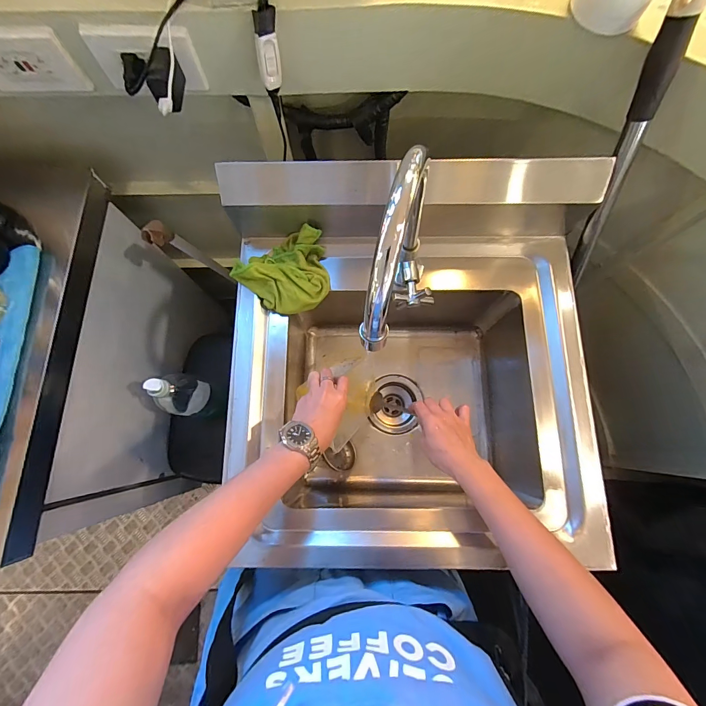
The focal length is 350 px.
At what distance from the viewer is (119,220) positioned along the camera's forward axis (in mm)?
658

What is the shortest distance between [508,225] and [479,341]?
0.718 ft

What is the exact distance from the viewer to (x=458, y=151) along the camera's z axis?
61.0cm

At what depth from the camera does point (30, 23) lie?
15.24 inches

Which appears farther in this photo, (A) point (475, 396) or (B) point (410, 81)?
(A) point (475, 396)

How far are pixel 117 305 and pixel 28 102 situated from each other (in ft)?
1.148

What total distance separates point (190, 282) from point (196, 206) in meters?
0.199

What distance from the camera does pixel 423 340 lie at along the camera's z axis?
71.8 cm

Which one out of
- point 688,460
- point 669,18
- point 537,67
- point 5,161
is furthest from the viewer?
point 688,460

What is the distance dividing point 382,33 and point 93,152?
58.3cm

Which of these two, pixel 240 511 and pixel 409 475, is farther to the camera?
pixel 409 475

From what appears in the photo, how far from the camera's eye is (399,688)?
0.213 meters

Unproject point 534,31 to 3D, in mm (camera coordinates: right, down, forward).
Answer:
(206, -366, 396)

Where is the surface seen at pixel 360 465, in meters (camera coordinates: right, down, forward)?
(0.015, 0.220, 0.678)

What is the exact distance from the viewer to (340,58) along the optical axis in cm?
43.2

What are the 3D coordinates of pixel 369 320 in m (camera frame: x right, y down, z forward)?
(0.013, -0.025, 0.264)

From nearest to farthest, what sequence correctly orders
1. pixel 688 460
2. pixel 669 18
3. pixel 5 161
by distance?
pixel 669 18 < pixel 5 161 < pixel 688 460

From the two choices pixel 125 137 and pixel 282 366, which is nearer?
pixel 282 366

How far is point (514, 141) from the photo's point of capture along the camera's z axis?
0.575 metres

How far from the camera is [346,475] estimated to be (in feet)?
2.152

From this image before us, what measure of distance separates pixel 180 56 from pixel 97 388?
20.69 inches

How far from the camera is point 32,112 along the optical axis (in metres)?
0.593

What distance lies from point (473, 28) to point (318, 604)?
68.6 centimetres
